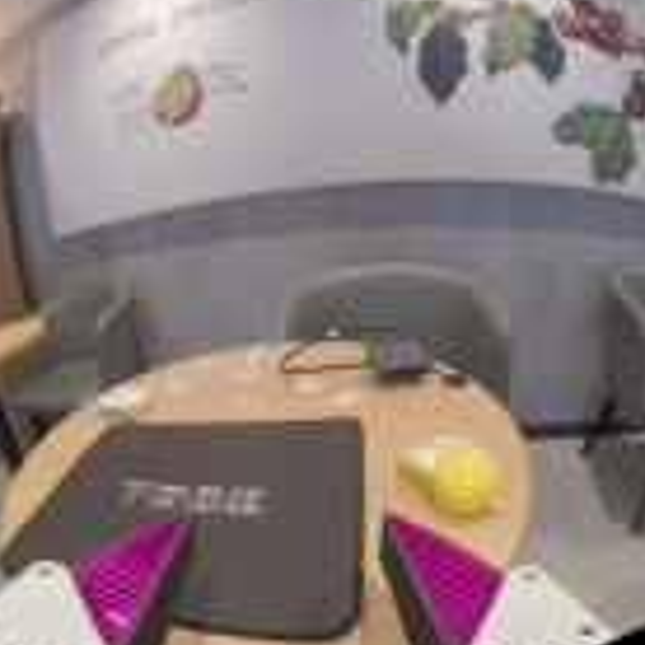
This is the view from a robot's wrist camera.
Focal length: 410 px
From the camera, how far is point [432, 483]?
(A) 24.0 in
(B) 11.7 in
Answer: B
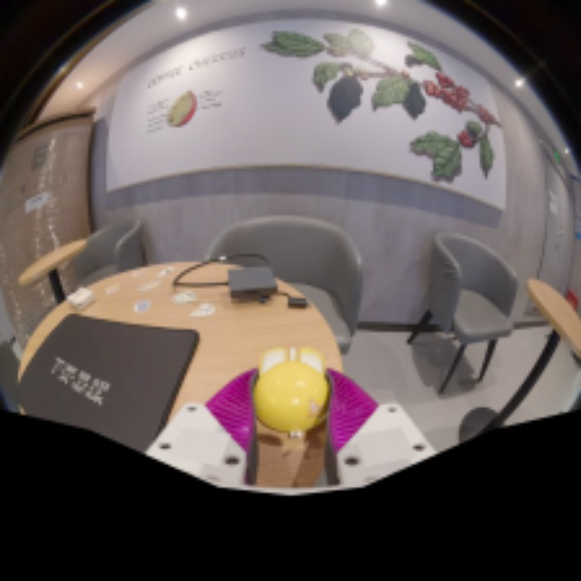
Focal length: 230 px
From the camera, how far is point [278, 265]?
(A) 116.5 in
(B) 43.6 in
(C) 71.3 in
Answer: B
